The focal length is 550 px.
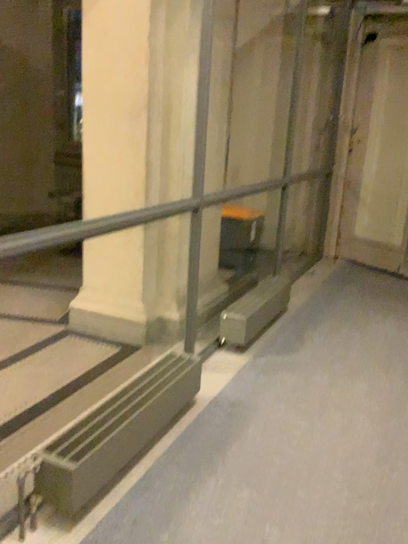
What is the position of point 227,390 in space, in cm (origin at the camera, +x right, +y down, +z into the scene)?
(15, 78, 361)

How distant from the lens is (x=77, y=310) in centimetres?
426

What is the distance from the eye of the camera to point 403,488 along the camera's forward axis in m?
2.69

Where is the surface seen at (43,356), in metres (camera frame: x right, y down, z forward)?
(-1.17, 0.62, 4.03)

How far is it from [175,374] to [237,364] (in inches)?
38.8

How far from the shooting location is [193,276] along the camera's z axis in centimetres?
350

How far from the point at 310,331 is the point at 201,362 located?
1391 millimetres

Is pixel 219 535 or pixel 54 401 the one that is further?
pixel 54 401

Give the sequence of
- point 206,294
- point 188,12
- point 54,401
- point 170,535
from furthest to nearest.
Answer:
point 206,294
point 188,12
point 54,401
point 170,535

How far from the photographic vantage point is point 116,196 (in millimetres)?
4032

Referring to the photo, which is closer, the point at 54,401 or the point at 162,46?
the point at 54,401

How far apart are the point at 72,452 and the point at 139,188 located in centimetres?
219

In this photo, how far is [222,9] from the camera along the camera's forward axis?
444 cm

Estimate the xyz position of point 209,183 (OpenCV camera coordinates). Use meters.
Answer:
(0.05, -0.75, 4.66)

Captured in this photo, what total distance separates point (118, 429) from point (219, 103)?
121 inches

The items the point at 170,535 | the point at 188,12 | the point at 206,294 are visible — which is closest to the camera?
the point at 170,535

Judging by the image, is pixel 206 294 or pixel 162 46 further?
pixel 206 294

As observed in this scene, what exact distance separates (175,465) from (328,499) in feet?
2.48

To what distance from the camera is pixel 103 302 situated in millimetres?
4200

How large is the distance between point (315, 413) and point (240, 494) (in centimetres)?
96

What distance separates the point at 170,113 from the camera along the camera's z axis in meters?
3.89

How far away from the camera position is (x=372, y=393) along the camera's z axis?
3.70m

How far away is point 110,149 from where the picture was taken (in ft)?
12.9
